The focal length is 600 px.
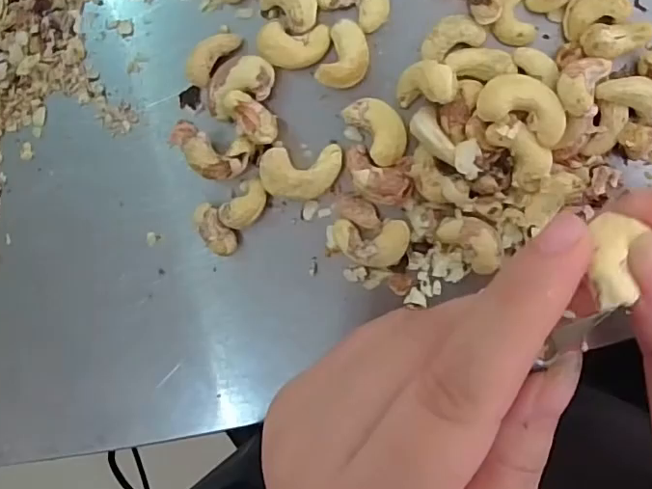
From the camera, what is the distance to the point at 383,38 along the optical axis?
0.681 ft

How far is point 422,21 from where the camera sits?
20.3 cm

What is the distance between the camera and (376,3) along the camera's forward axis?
20.0 centimetres

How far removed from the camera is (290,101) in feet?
0.718

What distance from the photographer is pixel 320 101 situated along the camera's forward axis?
21.6 cm

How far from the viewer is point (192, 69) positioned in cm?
21.2

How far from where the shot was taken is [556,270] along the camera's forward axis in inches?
4.06

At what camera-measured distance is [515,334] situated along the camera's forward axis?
104 millimetres

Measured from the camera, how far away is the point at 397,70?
206 mm
